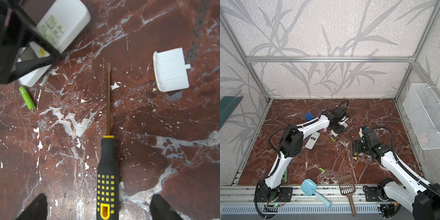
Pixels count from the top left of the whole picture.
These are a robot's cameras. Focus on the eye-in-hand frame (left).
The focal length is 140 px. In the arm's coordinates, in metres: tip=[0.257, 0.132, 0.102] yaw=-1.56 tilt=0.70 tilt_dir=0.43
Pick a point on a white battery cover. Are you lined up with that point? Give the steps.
White battery cover: pixel (171, 69)
Spot straight below the gripper: (116, 176)
Offset right in the picture ≈ 0.069 m
Offset up in the picture ≈ 0.119 m
Picture right, in the arm's axes = (cos(yaw), sin(yaw)) = (cos(-1.56), sin(-1.56)) = (0.011, -1.000)
Picture up, in the arm's axes = (-sin(yaw), cos(yaw)) = (1.000, 0.011)
Move = offset right × picture right + offset up × picture up = 0.069 × (0.011, -1.000) + 0.119 × (1.000, 0.011) = (0.120, -0.068) m
Target = tip + move = (0.257, 0.132) + (0.120, -0.068) = (0.377, 0.064) m
Distance to move = √(0.120² + (-0.068)²) = 0.138 m
Lined up (within 0.02 m)? 0.138 ≥ 0.02, so no
